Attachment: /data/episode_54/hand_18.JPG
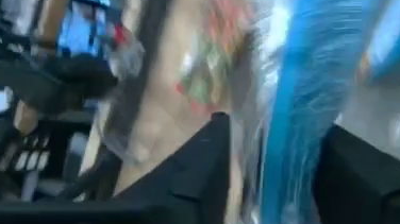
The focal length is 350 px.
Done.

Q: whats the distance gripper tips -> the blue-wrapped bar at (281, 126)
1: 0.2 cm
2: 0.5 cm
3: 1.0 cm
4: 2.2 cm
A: 4: 2.2 cm
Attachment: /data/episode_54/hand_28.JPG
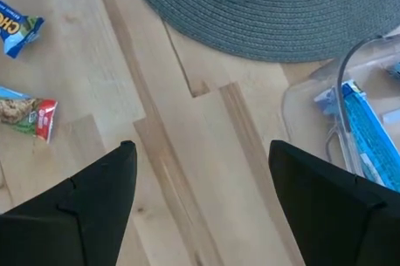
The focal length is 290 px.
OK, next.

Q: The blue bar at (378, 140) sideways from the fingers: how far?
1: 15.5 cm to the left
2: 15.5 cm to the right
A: 2: 15.5 cm to the right
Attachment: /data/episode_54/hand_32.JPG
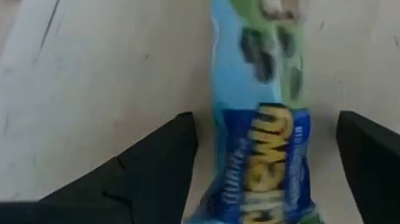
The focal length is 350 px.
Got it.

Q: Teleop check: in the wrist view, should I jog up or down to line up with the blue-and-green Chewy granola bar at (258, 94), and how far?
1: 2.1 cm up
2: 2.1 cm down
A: 1: 2.1 cm up
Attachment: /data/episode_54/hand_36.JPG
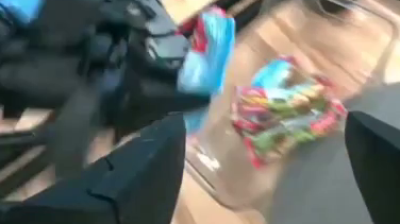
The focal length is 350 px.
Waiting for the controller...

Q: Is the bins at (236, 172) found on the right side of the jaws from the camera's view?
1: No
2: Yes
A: 1: No
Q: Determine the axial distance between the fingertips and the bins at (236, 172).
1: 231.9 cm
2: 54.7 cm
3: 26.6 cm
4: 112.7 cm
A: 3: 26.6 cm
